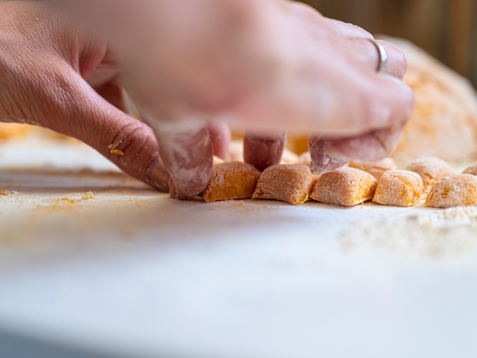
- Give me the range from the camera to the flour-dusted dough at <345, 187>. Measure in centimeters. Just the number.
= 22.9
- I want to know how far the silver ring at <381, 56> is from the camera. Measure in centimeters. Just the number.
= 20.4
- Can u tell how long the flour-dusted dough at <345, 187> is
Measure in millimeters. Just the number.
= 29
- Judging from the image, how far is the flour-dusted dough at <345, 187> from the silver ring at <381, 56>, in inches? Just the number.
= 2.3
